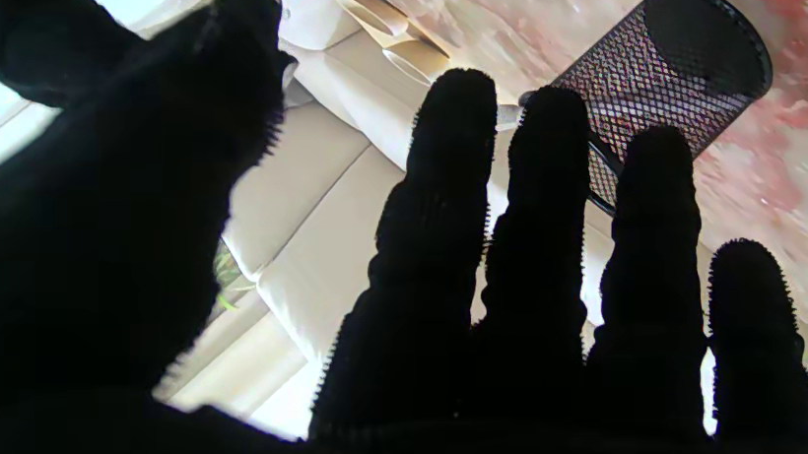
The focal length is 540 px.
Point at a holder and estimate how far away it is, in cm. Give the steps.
Pixel: (665, 73)
Edge pixels: (602, 36), (705, 148)
Apparent size = √((705 − 602)² + (148 − 36)²) = 152 px
True size ≈ 7.8 cm
Depth = focal length × true size ÷ apparent size = 540 × 7.8 ÷ 152 = 27.7 cm
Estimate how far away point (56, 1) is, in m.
0.151
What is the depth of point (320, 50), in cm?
87.4
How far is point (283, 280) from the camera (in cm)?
62.5
